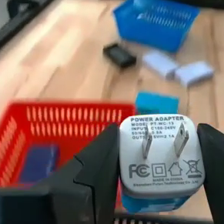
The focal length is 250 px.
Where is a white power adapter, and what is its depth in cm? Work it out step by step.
Location: (158, 151)
Endpoints: (159, 115), (164, 211)
Span in the image = √((164 - 159)² + (211 - 115)²) = 96 px
Actual span ≈ 3.9 cm
Distance = focal length × actual span / span in the image = 250 × 3.9 / 96 = 10.2 cm
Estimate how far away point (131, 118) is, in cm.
10.4
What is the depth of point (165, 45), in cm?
49.1
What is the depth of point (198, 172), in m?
0.09
